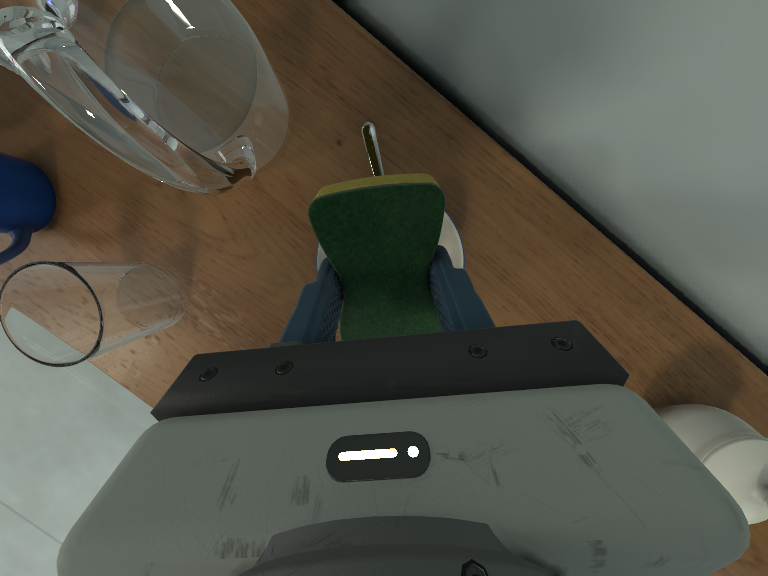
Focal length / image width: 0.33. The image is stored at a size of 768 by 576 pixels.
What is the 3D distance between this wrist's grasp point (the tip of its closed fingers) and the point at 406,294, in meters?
0.024

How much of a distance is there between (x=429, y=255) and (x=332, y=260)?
4.8 centimetres

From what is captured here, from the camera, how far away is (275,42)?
25.7cm

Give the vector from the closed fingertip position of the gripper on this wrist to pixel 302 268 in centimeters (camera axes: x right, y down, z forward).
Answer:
(-8.4, -0.7, 12.1)

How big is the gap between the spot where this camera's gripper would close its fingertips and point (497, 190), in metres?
0.171

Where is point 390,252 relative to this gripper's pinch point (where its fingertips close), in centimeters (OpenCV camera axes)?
(0.3, -0.5, -2.5)

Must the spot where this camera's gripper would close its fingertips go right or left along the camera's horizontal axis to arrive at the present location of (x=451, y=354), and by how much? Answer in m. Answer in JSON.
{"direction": "right", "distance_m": 0.017}

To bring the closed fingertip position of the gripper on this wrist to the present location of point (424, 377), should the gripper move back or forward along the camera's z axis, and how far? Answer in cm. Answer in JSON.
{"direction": "back", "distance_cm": 9.8}

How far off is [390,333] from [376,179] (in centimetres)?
8.7

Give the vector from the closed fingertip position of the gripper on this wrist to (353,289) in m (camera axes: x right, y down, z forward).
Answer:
(-0.017, 0.014, -0.015)

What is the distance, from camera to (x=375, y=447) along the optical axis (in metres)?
0.051

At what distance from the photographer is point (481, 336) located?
0.074 meters

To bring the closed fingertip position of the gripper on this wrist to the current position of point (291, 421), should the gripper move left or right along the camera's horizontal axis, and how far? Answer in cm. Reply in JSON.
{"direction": "left", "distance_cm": 2.0}

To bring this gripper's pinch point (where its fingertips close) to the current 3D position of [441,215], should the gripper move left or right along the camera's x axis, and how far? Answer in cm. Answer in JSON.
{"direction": "right", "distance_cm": 2.6}

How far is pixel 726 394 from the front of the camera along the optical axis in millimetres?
285

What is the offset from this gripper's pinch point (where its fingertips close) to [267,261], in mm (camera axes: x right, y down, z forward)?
(-121, -14, 121)

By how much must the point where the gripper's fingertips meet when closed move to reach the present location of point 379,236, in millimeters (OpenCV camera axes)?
(-3, -12, -30)

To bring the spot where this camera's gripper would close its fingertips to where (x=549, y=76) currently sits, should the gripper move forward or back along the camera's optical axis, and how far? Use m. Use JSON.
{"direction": "forward", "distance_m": 0.021}

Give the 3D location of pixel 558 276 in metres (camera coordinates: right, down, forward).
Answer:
(0.174, -0.011, 0.275)
